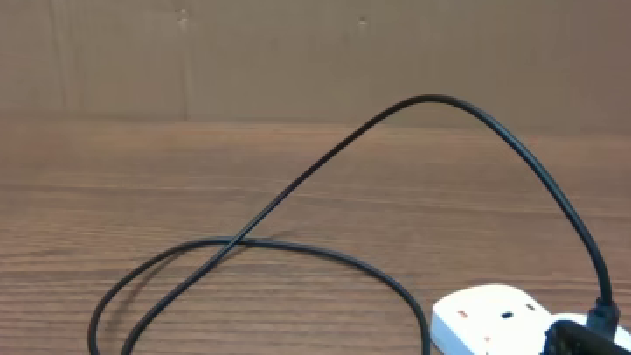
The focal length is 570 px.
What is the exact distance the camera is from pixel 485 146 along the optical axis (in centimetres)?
58.8

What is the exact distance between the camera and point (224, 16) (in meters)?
0.59

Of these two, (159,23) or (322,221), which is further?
(159,23)

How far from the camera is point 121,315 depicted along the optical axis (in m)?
0.36

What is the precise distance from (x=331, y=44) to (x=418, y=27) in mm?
91

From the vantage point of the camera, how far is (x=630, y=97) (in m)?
0.60

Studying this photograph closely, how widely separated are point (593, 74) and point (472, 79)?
4.66 inches

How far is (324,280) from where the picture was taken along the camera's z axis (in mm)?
400

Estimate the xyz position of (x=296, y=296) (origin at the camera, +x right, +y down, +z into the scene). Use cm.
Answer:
(-1.4, 7.9, 38.4)

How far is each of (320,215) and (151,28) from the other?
294 mm

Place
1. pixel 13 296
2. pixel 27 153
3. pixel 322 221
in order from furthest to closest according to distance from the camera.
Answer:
pixel 27 153 > pixel 322 221 > pixel 13 296

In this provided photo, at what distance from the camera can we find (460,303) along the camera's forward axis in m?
0.35

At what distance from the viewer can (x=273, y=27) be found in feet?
1.93

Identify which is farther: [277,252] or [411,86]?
[411,86]

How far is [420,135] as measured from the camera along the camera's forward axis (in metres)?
0.61

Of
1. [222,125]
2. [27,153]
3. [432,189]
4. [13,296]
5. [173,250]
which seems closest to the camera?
[13,296]

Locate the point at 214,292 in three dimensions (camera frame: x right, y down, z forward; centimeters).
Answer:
(-6.9, 7.8, 38.5)

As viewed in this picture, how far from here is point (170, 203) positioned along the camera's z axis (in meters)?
0.48

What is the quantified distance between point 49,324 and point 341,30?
39.2 cm

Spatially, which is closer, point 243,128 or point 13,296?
point 13,296

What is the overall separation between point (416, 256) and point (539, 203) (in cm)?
13.7

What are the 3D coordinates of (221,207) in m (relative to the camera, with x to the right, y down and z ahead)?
(-0.081, 0.025, 0.479)

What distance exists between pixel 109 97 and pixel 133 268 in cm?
30.0
